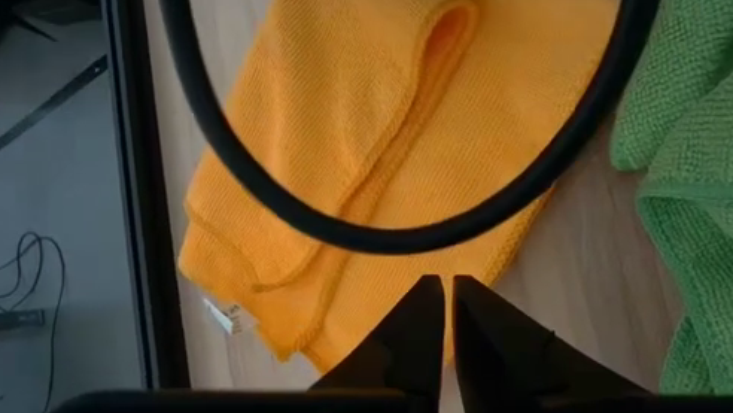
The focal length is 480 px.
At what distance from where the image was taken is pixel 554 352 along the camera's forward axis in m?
0.066

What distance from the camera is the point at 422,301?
0.287 ft

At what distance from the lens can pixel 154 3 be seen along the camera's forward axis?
35.8cm

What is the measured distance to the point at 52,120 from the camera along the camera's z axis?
2.263 meters

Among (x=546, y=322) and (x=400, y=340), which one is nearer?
(x=400, y=340)

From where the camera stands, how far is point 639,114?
148 mm

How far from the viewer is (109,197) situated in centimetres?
196.6

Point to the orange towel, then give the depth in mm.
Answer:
(364, 140), 223 mm

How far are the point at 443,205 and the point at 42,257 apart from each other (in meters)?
2.525

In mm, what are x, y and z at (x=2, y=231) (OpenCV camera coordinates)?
(-1749, 125, 2476)

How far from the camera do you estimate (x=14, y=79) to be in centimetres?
248.0

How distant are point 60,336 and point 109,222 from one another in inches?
23.24

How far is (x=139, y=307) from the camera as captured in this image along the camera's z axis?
0.315 meters

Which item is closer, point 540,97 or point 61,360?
point 540,97

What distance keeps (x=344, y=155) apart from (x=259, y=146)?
51mm

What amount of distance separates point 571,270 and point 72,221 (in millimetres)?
2344

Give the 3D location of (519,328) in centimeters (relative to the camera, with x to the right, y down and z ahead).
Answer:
(2.4, 1.9, 7.4)

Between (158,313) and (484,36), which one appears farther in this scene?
(158,313)
